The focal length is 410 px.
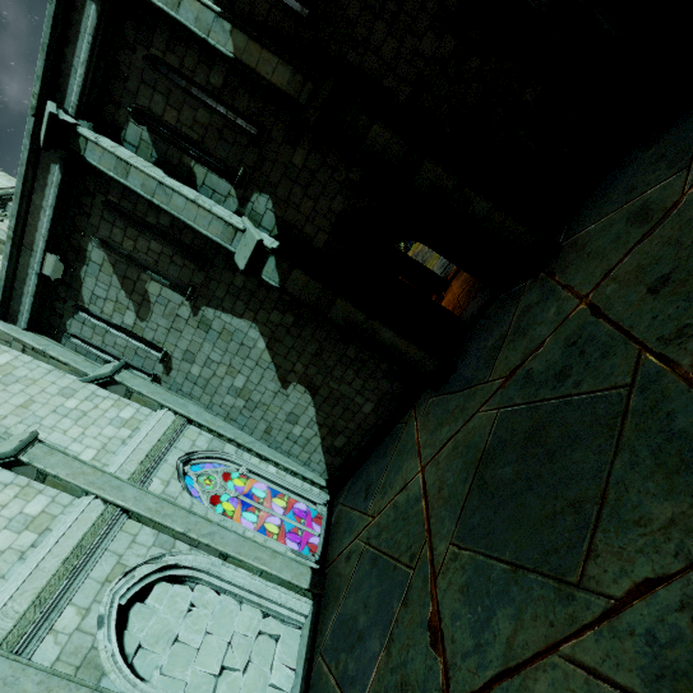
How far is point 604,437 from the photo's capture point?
4719mm

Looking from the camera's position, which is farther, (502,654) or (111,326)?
(111,326)

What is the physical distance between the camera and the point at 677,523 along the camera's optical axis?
3.54 m

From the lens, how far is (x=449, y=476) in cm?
713

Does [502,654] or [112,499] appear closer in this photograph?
[502,654]

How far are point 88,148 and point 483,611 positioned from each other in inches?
427

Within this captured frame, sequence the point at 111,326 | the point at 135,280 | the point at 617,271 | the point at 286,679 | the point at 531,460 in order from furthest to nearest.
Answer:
the point at 111,326 > the point at 135,280 > the point at 286,679 > the point at 617,271 > the point at 531,460

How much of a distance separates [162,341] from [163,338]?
0.30ft

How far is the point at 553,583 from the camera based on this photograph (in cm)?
426

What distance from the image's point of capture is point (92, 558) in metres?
7.47

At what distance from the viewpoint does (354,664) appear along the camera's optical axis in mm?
6636

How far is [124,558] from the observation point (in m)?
7.85

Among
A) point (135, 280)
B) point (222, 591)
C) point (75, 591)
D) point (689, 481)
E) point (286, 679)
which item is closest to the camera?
point (689, 481)

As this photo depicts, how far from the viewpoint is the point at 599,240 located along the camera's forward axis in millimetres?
6983

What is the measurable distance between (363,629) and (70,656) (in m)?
4.75

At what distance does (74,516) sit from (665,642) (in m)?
9.18

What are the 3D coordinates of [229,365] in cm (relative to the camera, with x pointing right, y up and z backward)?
(-317, -56, -1101)

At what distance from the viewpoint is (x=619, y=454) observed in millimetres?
4415

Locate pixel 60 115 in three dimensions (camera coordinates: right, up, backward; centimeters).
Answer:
(-570, 457, -838)

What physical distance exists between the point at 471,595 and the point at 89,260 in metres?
10.8

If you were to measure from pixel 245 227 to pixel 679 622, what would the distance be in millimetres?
9042

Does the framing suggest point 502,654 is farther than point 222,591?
No

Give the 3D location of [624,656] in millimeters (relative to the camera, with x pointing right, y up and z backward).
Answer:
(2349, -2628, -3322)
